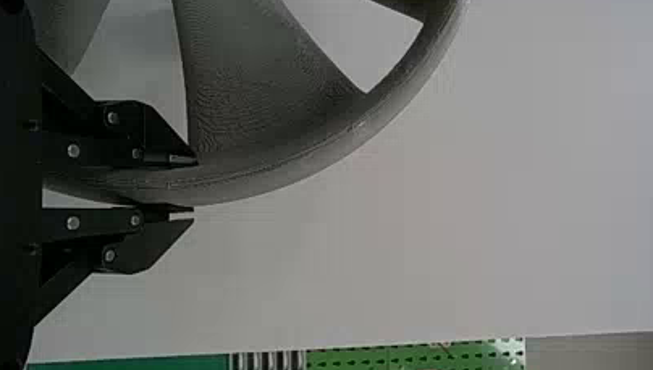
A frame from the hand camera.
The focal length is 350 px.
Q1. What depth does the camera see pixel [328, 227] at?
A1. 30.6cm

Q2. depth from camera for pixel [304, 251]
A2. 30.4cm

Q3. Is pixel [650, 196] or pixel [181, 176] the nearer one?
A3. pixel [181, 176]

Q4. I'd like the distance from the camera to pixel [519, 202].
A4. 31.5cm

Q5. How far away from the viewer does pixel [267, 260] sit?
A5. 30.2cm

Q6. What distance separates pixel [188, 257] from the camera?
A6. 30.0cm

